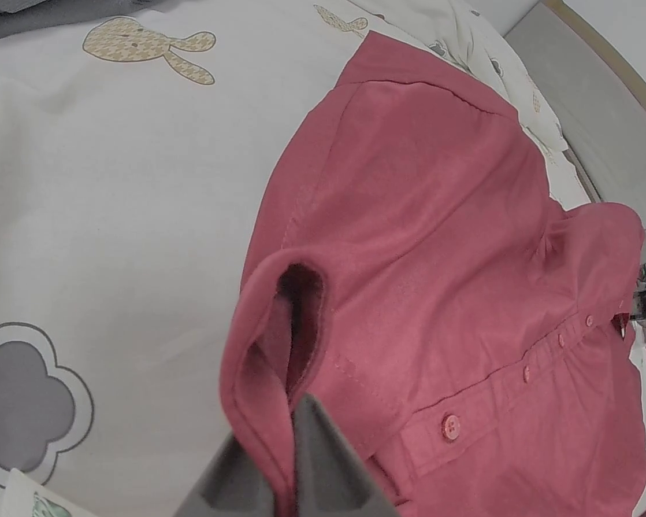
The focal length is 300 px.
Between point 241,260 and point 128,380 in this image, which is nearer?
point 128,380

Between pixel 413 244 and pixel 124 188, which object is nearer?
pixel 124 188

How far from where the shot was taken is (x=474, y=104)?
0.574 feet

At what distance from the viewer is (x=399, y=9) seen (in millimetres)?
399

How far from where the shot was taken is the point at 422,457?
11.2cm

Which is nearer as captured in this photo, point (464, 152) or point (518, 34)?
point (464, 152)

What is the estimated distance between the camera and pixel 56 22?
92mm

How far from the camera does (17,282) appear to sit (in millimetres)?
63

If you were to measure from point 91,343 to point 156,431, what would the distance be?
34 mm

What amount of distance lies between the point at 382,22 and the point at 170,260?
49.5 cm

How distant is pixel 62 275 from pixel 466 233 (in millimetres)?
196

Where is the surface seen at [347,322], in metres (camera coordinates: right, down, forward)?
(0.010, 0.025, 0.116)

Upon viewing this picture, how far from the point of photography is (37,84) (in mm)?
81

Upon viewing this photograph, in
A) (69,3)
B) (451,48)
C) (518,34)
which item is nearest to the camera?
(69,3)

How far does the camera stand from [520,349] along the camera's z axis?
0.176m

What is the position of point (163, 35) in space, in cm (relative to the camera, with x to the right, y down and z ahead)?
(-9.4, -13.8, 13.6)

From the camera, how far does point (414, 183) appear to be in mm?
144

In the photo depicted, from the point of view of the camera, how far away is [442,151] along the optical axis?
0.155 metres

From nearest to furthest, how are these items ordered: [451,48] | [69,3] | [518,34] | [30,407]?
[30,407] → [69,3] → [451,48] → [518,34]

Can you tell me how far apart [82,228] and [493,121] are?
23.9 cm

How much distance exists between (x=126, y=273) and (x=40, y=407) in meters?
0.051

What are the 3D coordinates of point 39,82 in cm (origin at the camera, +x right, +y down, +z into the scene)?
(-12.4, -7.8, 8.1)

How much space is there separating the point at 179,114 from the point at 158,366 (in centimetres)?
11.2
